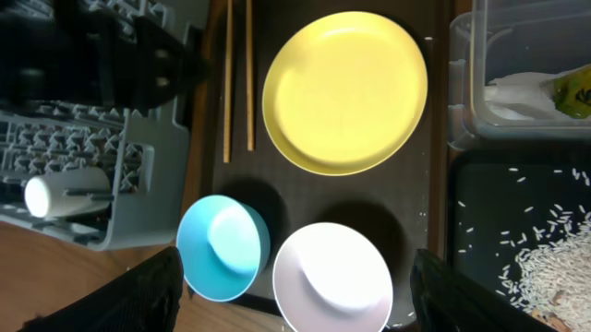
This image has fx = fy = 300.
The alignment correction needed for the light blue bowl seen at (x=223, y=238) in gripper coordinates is 94 mm to the left and 181 mm down.
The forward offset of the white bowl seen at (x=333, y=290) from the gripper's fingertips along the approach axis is 165 mm.
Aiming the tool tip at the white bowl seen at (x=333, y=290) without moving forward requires 43 mm to the right and 185 mm down.
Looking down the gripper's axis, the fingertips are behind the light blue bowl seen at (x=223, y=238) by 246 mm.
